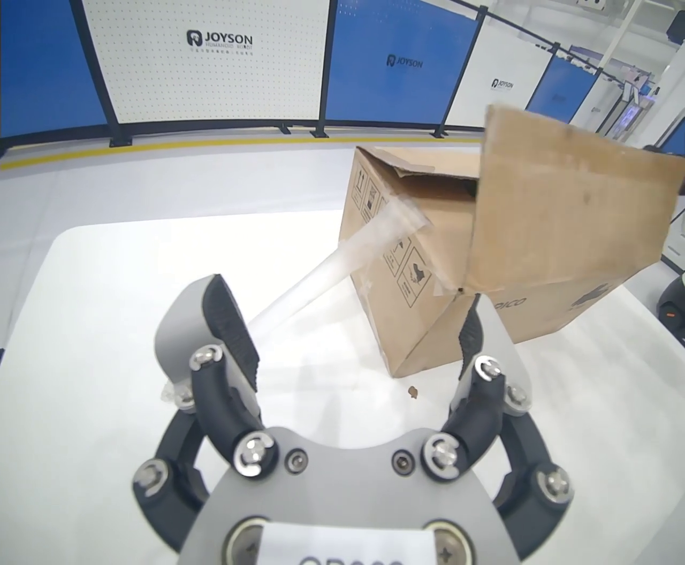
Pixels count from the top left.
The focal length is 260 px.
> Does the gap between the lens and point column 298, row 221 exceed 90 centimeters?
no
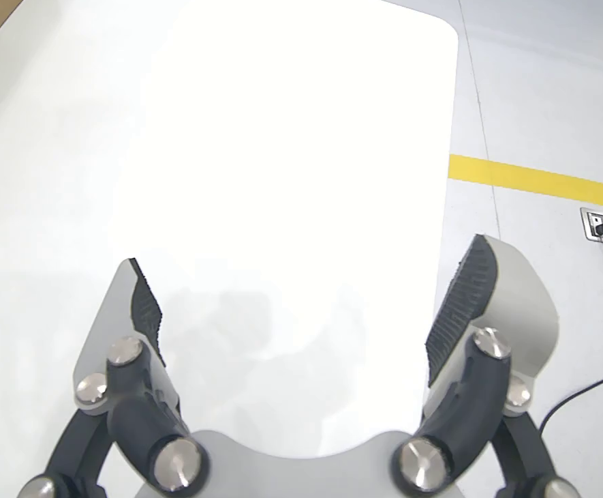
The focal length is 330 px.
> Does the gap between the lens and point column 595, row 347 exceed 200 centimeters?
no
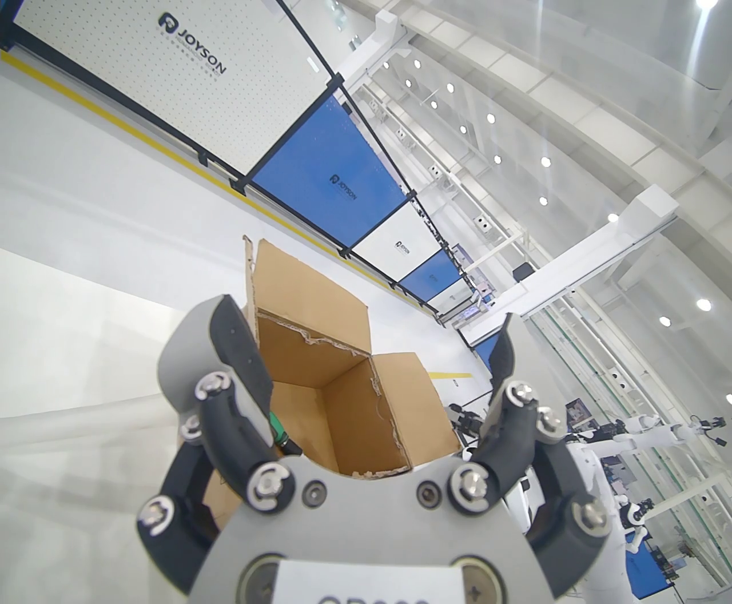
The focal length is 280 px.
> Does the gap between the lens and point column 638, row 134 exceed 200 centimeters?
yes
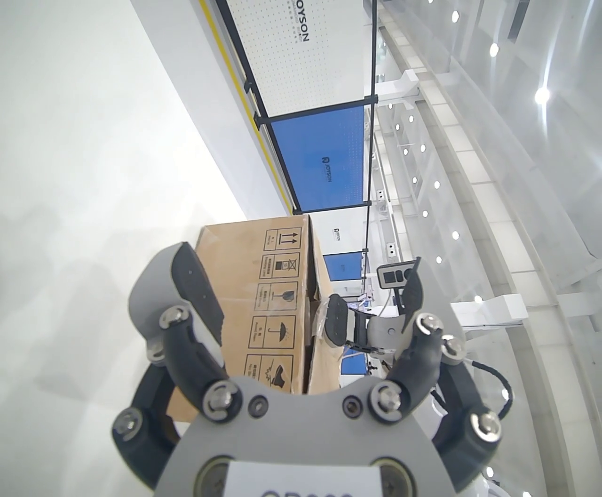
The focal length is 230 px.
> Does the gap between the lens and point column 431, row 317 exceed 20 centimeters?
no
